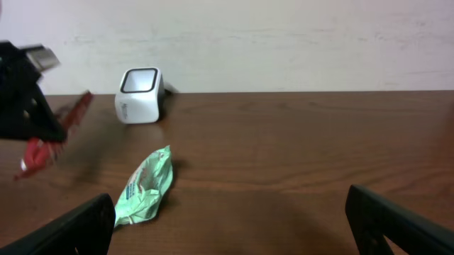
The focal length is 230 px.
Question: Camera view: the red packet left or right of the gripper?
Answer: To reach the red packet, the hand has to go left.

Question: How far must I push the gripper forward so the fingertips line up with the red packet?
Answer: The along-axis distance from the fingertips to the red packet works out to 17.1 centimetres.

